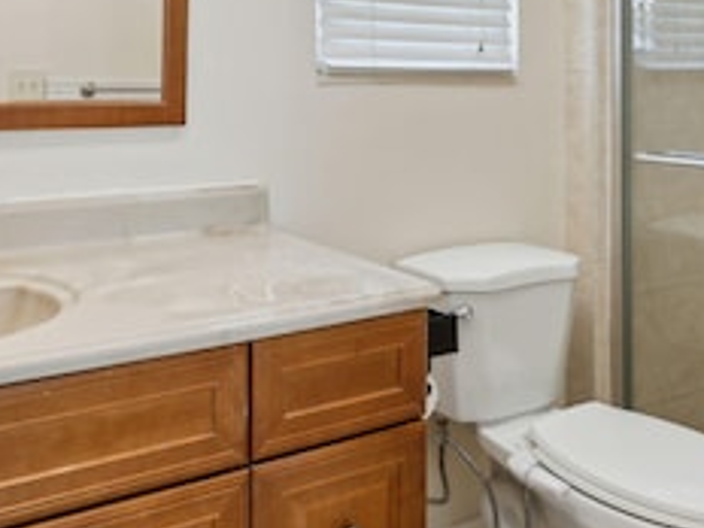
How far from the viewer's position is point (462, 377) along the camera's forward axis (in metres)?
1.93

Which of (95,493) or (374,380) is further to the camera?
(374,380)

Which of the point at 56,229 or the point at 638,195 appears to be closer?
the point at 56,229

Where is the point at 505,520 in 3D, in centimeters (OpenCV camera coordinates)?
(33, 56, 209)

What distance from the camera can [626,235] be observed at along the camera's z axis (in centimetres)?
231

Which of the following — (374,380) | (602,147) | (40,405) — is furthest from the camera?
(602,147)

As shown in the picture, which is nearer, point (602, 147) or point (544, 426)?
point (544, 426)

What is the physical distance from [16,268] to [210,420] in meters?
0.49

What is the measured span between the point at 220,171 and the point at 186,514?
773 millimetres

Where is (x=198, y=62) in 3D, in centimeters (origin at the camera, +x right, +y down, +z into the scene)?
(-32, -42, 166)

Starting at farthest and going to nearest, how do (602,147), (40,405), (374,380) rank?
(602,147), (374,380), (40,405)

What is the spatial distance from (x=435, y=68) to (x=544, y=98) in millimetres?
394

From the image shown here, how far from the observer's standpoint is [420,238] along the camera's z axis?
2064 millimetres

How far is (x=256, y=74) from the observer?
68.3 inches

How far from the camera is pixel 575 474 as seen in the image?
5.66ft

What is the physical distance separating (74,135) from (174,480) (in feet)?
2.39

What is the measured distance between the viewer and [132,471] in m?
1.10

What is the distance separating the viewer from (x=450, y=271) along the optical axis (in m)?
1.91

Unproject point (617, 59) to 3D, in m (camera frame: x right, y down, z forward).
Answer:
(0.69, -0.55, 2.23)

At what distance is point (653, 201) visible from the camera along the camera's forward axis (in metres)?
2.30

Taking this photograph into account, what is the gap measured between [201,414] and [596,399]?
4.89 feet

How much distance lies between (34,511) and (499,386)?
3.80ft

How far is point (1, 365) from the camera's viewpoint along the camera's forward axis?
0.95 meters
